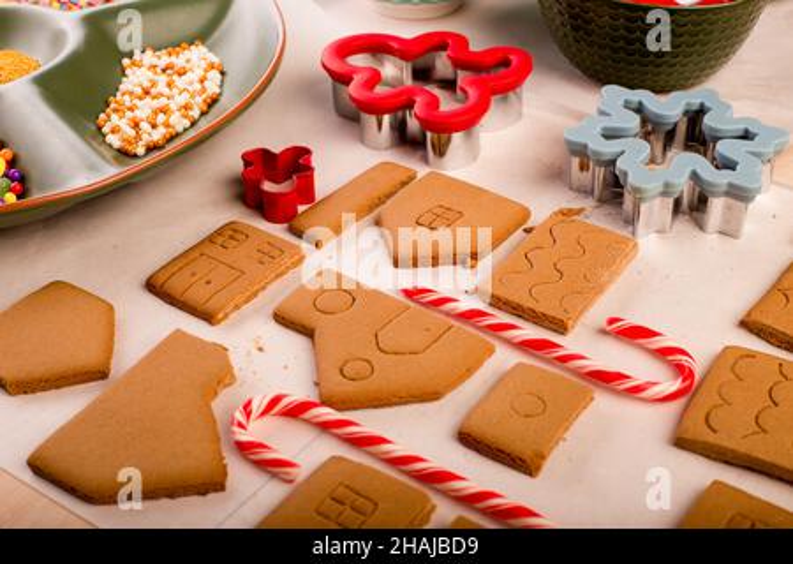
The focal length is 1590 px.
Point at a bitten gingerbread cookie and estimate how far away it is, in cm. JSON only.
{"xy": [379, 344], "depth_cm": 64.3}
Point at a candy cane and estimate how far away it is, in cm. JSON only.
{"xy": [369, 446], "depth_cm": 60.5}
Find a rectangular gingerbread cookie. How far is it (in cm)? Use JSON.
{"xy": [351, 501], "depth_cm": 58.2}
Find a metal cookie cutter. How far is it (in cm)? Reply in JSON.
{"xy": [427, 90], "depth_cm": 75.7}
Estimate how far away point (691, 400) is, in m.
0.618
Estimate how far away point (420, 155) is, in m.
0.761
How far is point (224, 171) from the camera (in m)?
0.755
